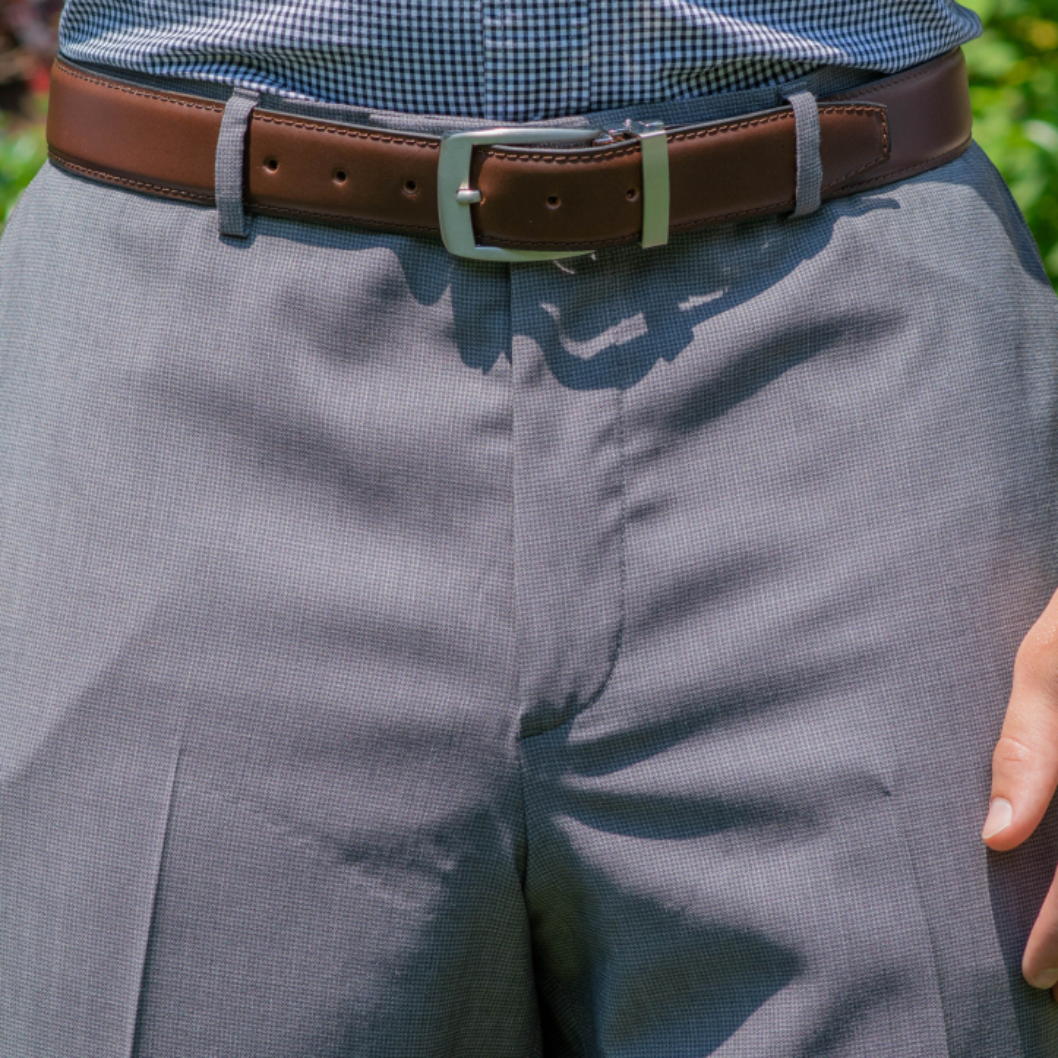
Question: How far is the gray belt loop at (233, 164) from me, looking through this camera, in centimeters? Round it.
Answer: That's 84 centimeters.

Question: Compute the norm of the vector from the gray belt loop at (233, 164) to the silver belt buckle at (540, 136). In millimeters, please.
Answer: It comes to 116 millimeters.

